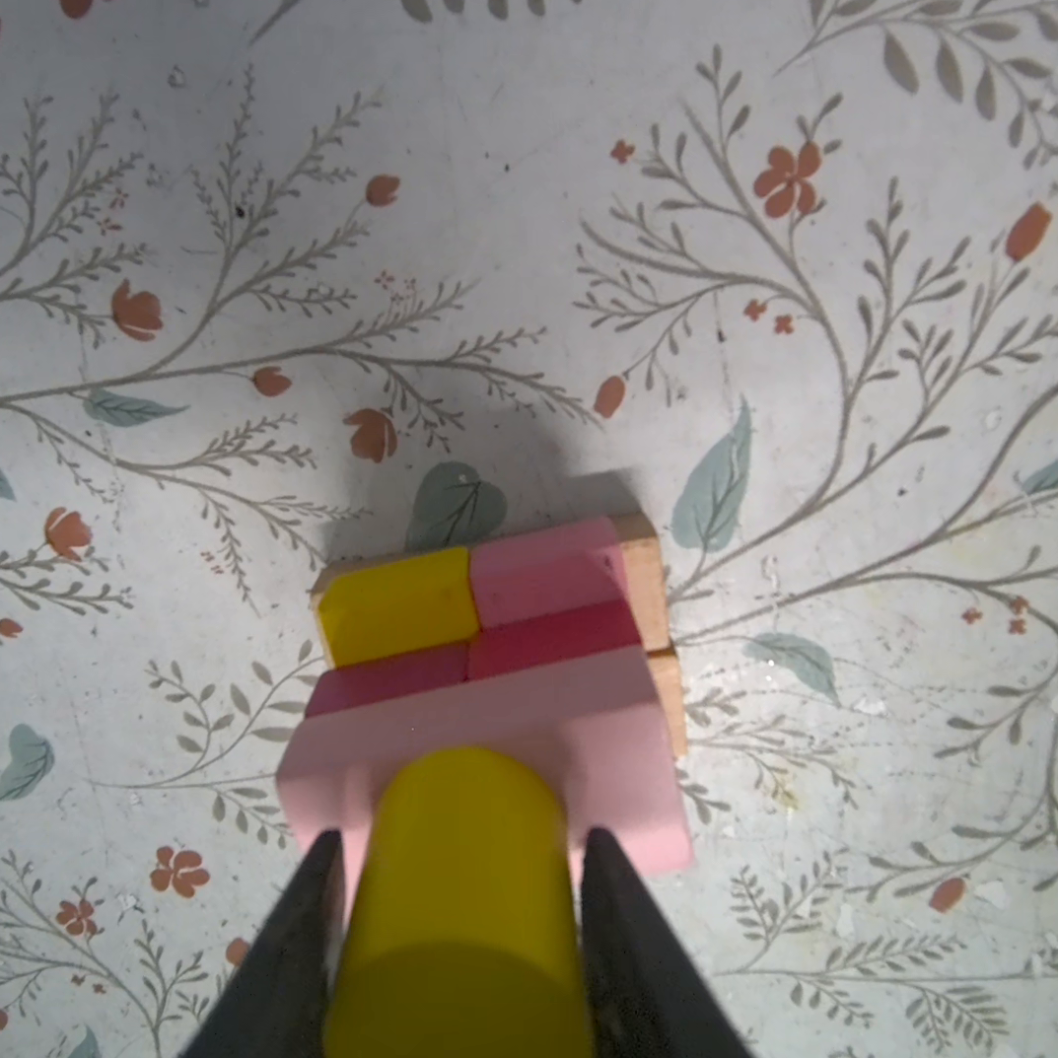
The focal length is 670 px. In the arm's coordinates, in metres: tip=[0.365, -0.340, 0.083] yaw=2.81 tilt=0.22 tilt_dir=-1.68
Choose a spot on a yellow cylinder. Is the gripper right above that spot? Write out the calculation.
Yellow cylinder: at (460, 912)
Where the gripper would land: (455, 876)
Offset right in the picture ≈ 0.001 m
Offset up in the picture ≈ 0.014 m, after correcting for the viewing angle (in raw pixels, the point is below the landing spot)
Picture right, in the arm's axes = (cos(yaw), sin(yaw)) = (cos(2.81), sin(2.81)) = (-0.946, 0.326)
Picture up, in the arm's axes = (-sin(yaw), cos(yaw)) = (-0.326, -0.946)
Move = offset right · picture right + offset up · picture up = 0.001 · (-0.946, 0.326) + 0.014 · (-0.326, -0.946) = (-0.006, -0.013) m
New position = tip + move = (0.365, -0.340) + (-0.006, -0.013) = (0.359, -0.353) m
Distance to move = √((-0.006)² + (-0.013)²) = 0.014 m
Lined up (within 0.02 m)? 0.014 < 0.02, so yes
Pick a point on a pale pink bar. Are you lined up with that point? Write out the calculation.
Pale pink bar: at (500, 706)
Where the gripper would land: (455, 876)
Offset right in the picture ≈ 0.006 m
Offset up in the picture ≈ 0.018 m
Picture right, in the arm's axes = (cos(yaw), sin(yaw)) = (cos(2.81), sin(2.81)) = (-0.946, 0.326)
Picture up, in the arm's axes = (-sin(yaw), cos(yaw)) = (-0.326, -0.946)
Move = offset right · picture right + offset up · picture up = 0.006 · (-0.946, 0.326) + 0.018 · (-0.326, -0.946) = (-0.012, -0.015) m
New position = tip + move = (0.365, -0.340) + (-0.012, -0.015) = (0.353, -0.355) m
Distance to move = √((-0.012)² + (-0.015)²) = 0.019 m
Lined up (within 0.02 m)? 0.019 < 0.02, so yes
